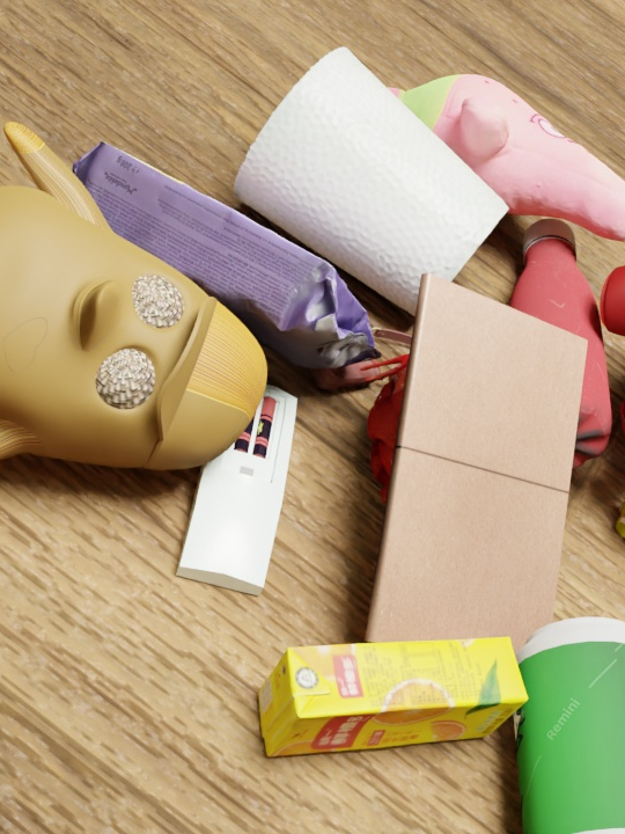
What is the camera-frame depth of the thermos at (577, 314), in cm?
80.1
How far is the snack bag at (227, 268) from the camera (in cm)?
66.3
